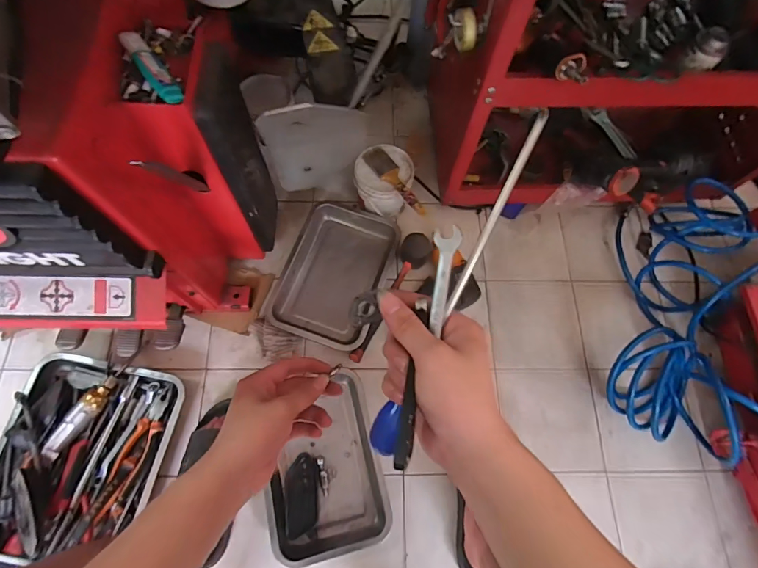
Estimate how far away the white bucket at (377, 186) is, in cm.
93.9
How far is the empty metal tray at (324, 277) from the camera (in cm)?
90.3
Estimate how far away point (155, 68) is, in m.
0.458
